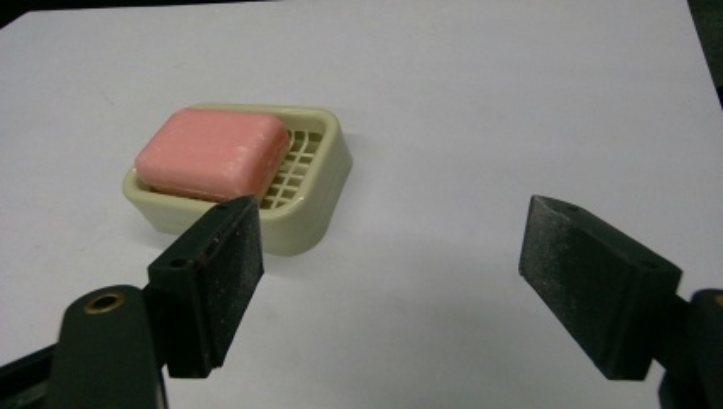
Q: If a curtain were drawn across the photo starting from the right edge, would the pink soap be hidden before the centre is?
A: no
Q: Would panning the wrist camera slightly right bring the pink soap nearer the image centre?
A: no
